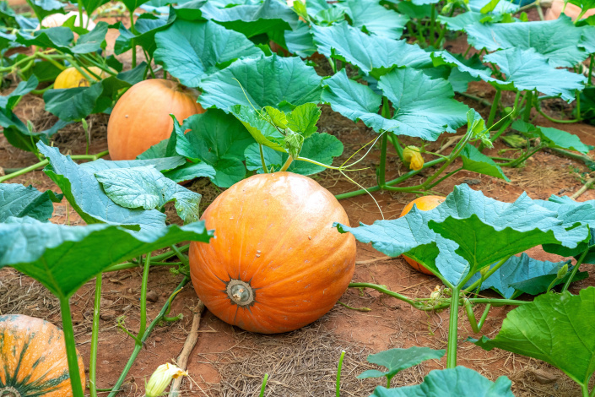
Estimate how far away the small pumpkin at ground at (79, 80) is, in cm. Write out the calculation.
Edges: (55, 78), (109, 75)
Real size ~ 37.5 cm
Apparent size = sqrt((109 - 55)**2 + (78 - 75)**2) = 54 px
Focal length ~ 500 px
Depth = focal length * real size / apparent size = 500 * 37.5 / 54 = 347.2 cm
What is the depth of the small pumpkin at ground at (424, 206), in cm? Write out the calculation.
Edges: (428, 195), (417, 270)
Real size ~ 33.7 cm
Apparent size = sqrt((428 - 417)**2 + (270 - 195)**2) = 76 px
Depth = focal length * real size / apparent size = 500 * 33.7 / 76 = 221.7 cm
